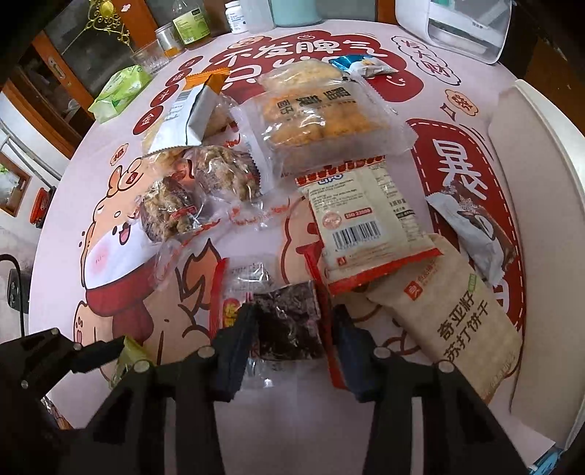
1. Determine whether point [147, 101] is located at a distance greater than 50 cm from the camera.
No
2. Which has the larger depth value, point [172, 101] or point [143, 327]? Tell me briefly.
I think point [172, 101].
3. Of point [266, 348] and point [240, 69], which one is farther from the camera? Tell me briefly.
Point [240, 69] is farther.
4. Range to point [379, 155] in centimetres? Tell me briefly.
It's 13.8 cm away.
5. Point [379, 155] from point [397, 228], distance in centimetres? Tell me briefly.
approx 5.9 cm
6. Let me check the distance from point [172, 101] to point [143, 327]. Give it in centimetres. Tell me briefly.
Around 30.2 cm.
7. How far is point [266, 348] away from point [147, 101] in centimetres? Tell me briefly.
Around 42.4 cm.
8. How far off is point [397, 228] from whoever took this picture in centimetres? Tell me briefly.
It's roughly 11.4 cm from the lens.
